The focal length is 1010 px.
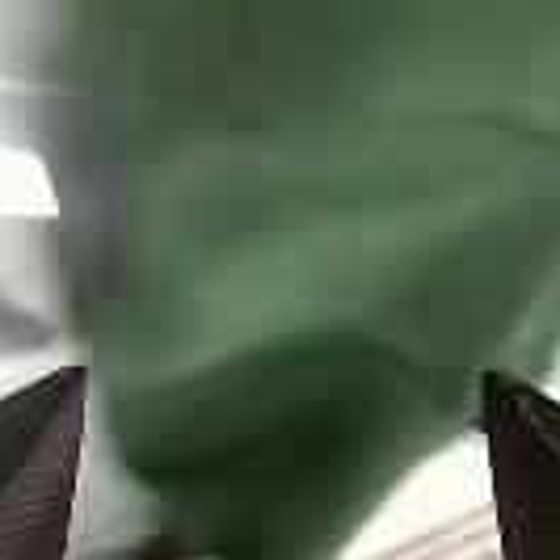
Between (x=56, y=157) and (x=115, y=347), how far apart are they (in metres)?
0.054

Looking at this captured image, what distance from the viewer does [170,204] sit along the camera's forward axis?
0.591ft

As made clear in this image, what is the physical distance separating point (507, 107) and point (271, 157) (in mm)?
70

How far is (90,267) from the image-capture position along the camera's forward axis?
0.179 m

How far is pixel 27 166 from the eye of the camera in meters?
0.155

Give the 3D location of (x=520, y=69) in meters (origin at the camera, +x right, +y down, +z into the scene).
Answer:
(0.053, -0.047, 0.223)

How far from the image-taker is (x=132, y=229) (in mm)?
179

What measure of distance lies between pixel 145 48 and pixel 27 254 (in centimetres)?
4.1

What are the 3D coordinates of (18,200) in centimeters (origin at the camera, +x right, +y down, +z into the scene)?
(-4.1, -1.3, 15.9)

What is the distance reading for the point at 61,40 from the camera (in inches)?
5.60

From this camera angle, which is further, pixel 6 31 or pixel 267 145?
pixel 267 145

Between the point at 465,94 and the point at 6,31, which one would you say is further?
the point at 465,94

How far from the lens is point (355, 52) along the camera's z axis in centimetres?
18.3

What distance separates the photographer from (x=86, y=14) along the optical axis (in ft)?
0.465

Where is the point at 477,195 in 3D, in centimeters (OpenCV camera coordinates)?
(4.9, -2.1, 25.0)

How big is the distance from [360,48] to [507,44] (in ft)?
0.147

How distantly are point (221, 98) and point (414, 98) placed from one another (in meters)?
0.052

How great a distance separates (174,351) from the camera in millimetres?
213

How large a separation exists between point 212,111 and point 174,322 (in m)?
0.052

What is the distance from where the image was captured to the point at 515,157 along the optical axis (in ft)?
0.818
